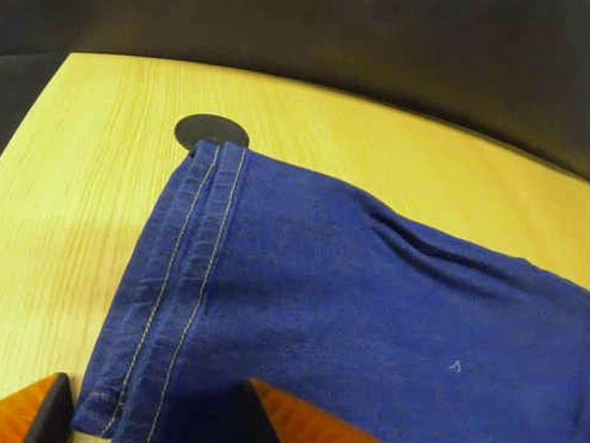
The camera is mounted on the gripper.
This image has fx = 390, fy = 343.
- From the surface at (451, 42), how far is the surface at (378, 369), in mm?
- ~339mm.
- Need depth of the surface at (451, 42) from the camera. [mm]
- ~328mm.
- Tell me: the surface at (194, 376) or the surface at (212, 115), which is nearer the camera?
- The surface at (194, 376).
